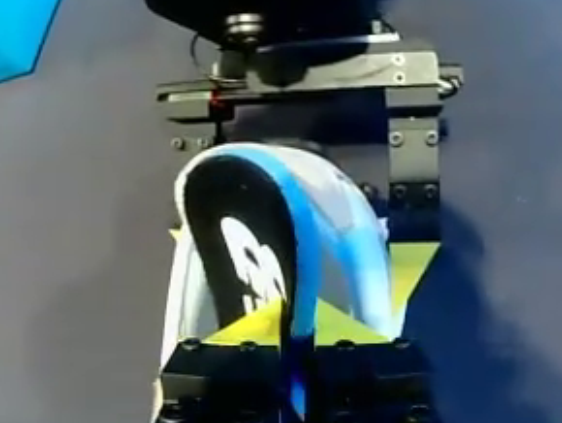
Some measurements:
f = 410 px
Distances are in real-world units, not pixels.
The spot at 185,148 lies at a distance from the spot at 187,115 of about 1.6 cm.
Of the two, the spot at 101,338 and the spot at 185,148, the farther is the spot at 101,338.
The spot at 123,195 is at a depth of 26.3 cm.
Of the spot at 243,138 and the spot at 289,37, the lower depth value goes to the spot at 289,37.
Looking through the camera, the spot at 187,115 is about 17.6 cm away.
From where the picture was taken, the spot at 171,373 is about 8.0 cm away.
